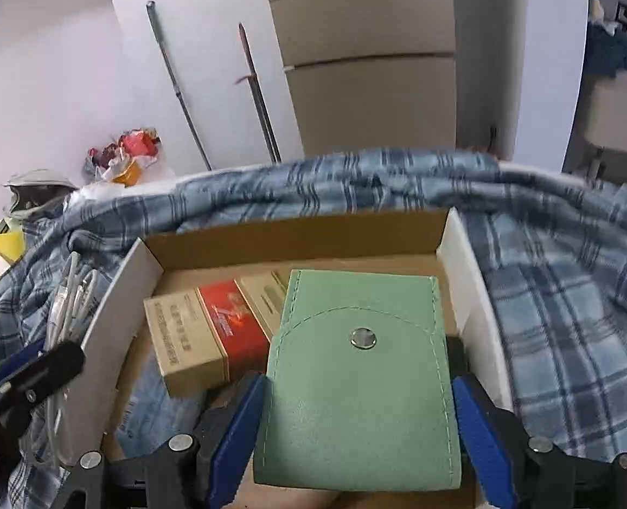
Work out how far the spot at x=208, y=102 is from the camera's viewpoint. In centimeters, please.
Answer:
151.7 centimeters.
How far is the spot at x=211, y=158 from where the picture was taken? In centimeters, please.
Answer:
I'd say 175.5 centimeters.
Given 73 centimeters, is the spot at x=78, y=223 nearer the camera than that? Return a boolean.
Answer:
True
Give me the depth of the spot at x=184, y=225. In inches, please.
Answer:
It's about 12.7 inches away.
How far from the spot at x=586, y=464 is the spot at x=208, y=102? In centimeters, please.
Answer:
Estimated: 179.6 centimeters.
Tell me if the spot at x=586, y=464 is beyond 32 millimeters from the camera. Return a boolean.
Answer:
True
